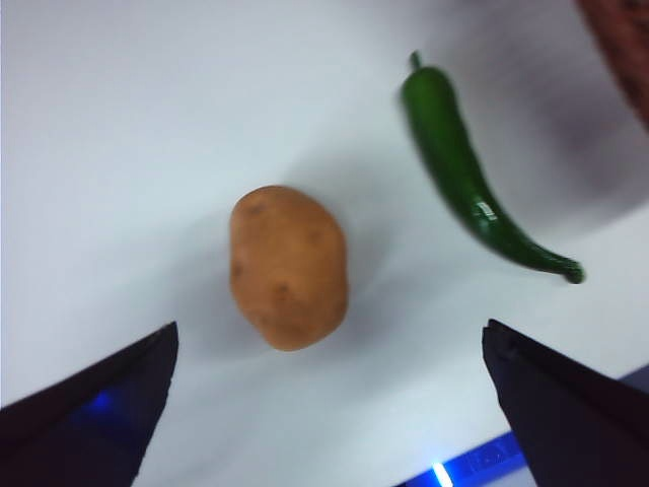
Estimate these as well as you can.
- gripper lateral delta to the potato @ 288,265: Left by 2.1 cm.
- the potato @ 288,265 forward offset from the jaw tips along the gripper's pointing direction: 8.5 cm.
